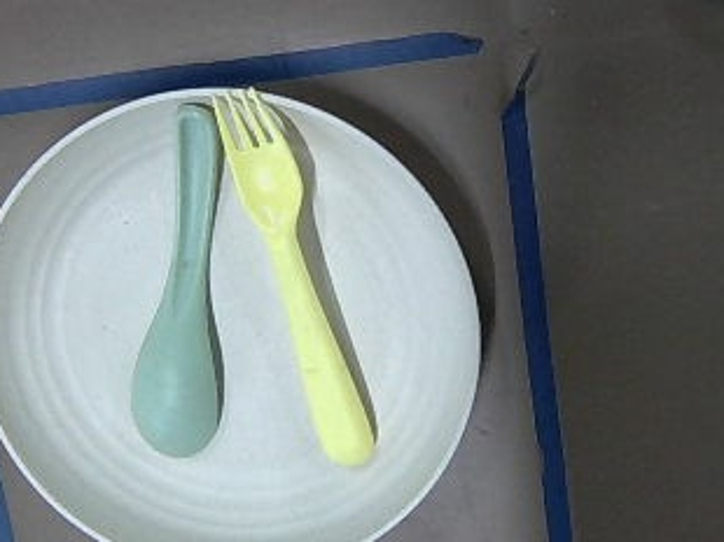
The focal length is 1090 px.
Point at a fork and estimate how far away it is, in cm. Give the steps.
Location: (295, 279)
Opposite edges: (239, 92), (363, 464)
Span in pixels = sqrt((363 - 239)**2 + (464 - 92)**2) = 392 px
Real span ~ 15.8 cm
Distance = focal length * real span / span in pixels = 1090 * 15.8 / 392 = 43.9 cm
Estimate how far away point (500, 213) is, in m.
0.440
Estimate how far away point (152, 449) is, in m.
0.464
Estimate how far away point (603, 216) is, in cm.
43.8
